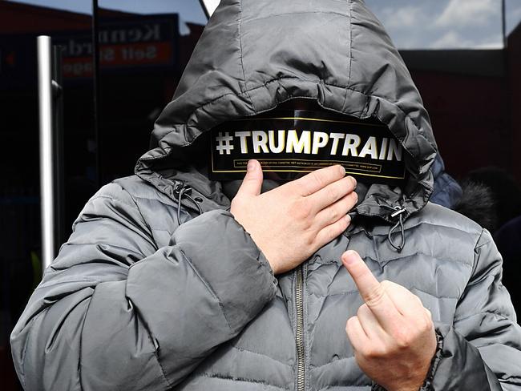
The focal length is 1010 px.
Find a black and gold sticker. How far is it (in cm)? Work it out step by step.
Location: (305, 147)
Edge pixels: (211, 144), (401, 149)
Apparent size = √((401 - 211)² + (149 - 144)²) = 190 px
Actual size ≈ 23.5 cm
Depth = focal length × actual size / apparent size = 1010 × 23.5 / 190 = 124.9 cm
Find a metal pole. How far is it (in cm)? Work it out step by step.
Location: (46, 147)
Edge pixels: (44, 35), (49, 264)
Apparent size = √((49 - 44)² + (264 - 35)²) = 229 px
Actual size ≈ 40.7 cm
Depth = focal length × actual size / apparent size = 1010 × 40.7 / 229 = 179.5 cm
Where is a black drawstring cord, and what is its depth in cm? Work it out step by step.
Location: (396, 226)
Edge pixels: (397, 250), (398, 207)
Apparent size = √((398 - 397)² + (250 - 207)²) = 43 px
Actual size ≈ 5.2 cm
Depth = focal length × actual size / apparent size = 1010 × 5.2 / 43 = 122.1 cm
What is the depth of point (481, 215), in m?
1.755
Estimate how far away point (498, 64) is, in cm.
185.4
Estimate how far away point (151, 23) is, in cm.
189.1
